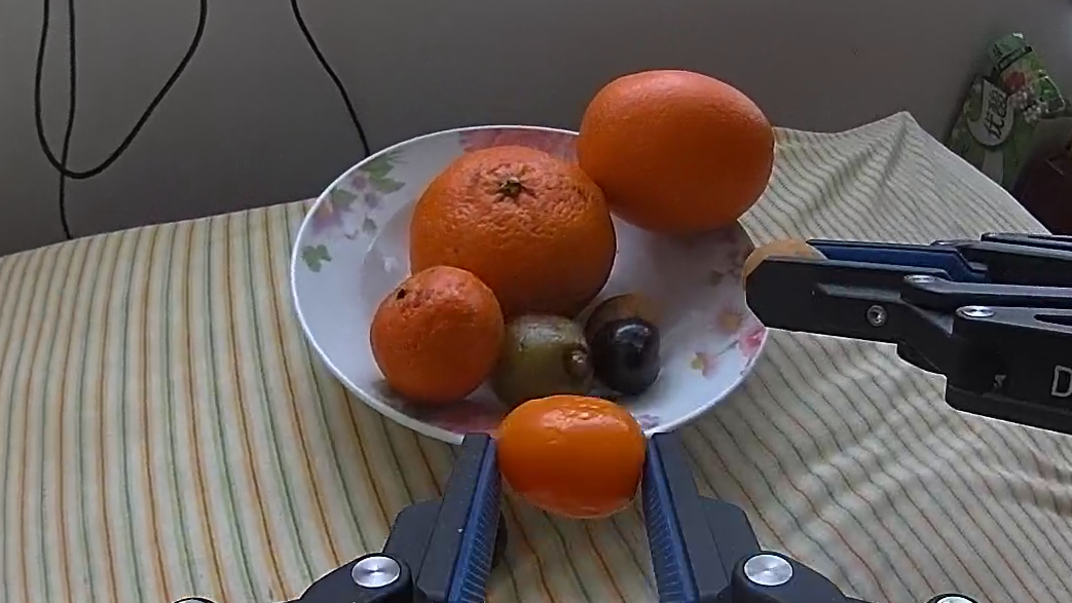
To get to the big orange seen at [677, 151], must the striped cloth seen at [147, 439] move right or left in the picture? right
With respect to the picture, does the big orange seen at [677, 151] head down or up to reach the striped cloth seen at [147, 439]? down
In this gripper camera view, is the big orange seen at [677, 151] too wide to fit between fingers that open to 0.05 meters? yes
